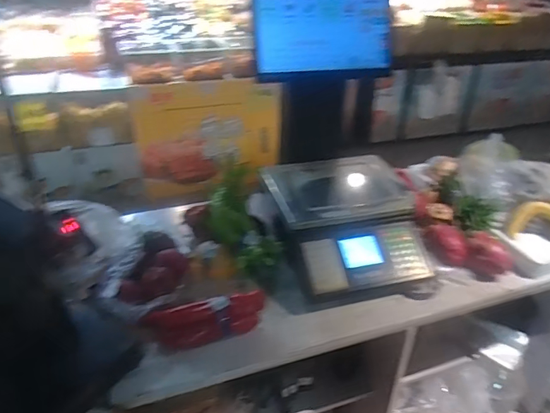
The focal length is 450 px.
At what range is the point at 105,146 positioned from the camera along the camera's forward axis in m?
2.544

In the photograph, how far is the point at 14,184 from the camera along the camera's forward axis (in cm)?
241.9

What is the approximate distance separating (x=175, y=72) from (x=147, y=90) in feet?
0.616

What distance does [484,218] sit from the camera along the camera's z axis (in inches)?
46.98

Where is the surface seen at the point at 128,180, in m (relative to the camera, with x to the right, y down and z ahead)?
(-0.851, -0.147, 2.685)

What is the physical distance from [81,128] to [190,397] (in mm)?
1883

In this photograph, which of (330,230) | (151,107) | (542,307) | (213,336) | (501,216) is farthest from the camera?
(151,107)

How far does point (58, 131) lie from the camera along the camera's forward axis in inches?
95.37

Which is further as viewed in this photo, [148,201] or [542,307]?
[148,201]

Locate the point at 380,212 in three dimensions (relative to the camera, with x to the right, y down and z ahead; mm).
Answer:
(256, 15, 1097)

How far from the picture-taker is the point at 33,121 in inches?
92.64

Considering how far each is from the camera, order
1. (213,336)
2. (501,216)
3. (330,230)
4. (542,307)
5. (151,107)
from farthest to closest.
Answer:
(151,107) → (542,307) → (501,216) → (330,230) → (213,336)

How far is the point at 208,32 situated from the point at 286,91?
1.142 m

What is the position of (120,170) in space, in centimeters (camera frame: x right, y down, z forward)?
(-87.6, -20.5, 263.0)

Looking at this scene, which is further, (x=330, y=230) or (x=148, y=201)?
(x=148, y=201)

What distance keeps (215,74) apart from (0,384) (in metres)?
2.153

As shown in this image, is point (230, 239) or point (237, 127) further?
point (237, 127)

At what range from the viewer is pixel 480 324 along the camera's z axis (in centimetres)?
134.8

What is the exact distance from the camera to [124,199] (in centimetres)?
269.9

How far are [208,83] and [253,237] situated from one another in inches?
65.53

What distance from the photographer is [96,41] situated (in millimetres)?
2606

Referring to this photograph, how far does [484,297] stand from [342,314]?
0.380 metres

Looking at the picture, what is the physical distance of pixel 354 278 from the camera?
1.023 m
